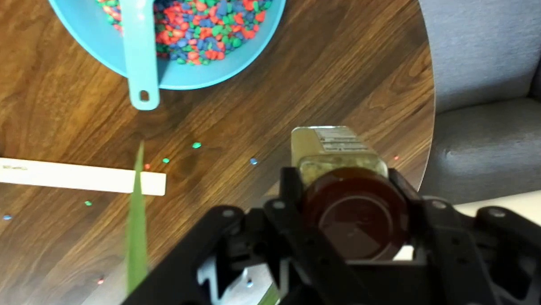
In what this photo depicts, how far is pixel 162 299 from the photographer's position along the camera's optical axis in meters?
0.080

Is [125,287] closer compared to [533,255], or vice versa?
[533,255]

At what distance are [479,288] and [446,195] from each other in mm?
1212

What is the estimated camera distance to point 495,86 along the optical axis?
1.130 meters

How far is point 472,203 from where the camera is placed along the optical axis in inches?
45.73

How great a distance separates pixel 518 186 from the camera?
114.3 centimetres

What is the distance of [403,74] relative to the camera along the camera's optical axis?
375 millimetres

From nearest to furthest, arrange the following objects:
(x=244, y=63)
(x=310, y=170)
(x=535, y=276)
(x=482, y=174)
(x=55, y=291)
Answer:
(x=535, y=276), (x=310, y=170), (x=244, y=63), (x=55, y=291), (x=482, y=174)

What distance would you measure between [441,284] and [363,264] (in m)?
0.022

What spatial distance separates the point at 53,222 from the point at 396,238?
16.95 inches

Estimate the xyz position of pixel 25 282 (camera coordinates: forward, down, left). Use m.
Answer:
(0.460, 0.179, 0.338)

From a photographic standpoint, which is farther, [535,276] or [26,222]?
[26,222]

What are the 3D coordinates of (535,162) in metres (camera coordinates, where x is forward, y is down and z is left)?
(1.097, 0.033, -0.900)

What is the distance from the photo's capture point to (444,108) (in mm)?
1152

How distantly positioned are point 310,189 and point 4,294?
0.544 m

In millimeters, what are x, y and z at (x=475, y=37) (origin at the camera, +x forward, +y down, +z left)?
(1027, -362, -649)

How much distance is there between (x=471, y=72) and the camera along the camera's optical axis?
1.088m

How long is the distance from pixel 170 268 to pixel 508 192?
4.527 feet

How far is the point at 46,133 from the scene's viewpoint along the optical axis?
0.353 m

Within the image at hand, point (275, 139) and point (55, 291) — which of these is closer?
point (275, 139)

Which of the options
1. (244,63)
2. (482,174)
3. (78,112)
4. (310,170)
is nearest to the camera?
(310,170)

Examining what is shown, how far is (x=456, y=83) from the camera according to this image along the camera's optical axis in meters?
1.105

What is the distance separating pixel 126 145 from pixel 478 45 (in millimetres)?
1116
